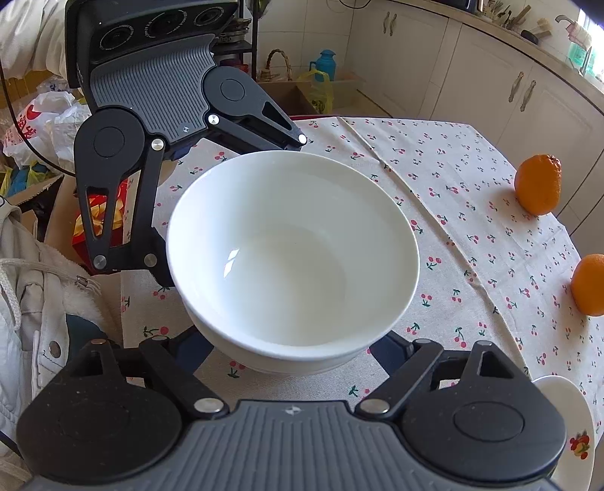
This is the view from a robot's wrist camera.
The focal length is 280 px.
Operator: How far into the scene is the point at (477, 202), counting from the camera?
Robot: Around 294 mm.
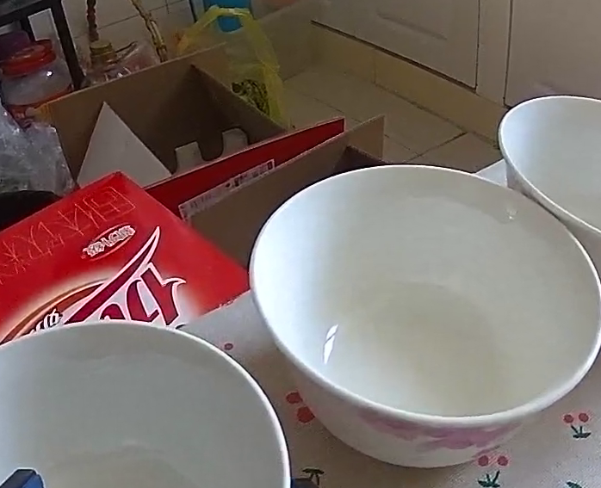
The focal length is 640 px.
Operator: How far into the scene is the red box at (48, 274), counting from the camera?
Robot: Around 494 mm.
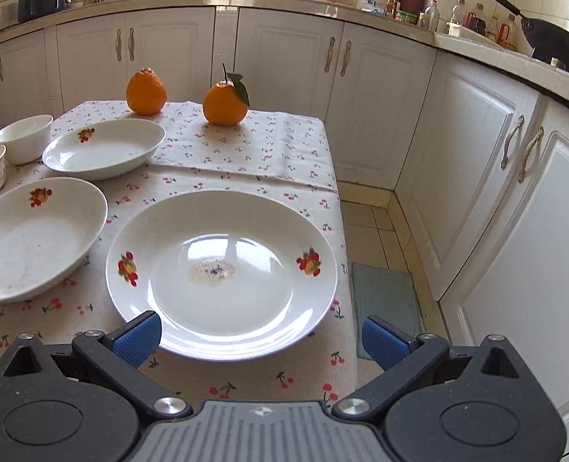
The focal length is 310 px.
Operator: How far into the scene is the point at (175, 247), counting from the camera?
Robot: Around 268 mm.
